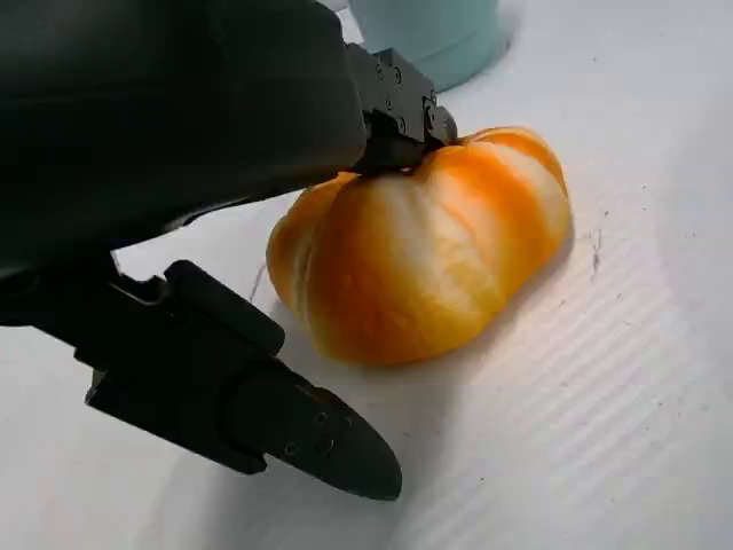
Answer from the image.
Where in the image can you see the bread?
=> x=424, y=245
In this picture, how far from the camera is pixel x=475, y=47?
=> Approximately 20.7 cm.
